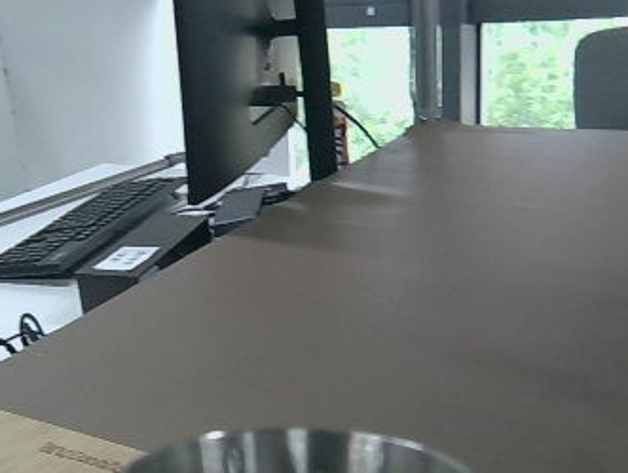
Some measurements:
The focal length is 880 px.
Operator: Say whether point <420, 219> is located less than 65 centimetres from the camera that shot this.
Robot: No
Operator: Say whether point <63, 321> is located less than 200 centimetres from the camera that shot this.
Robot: Yes
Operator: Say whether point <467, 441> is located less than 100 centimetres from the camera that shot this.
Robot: Yes
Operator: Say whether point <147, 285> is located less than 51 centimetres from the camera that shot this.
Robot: No
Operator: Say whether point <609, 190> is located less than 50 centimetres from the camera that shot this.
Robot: No
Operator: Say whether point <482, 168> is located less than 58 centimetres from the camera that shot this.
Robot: No
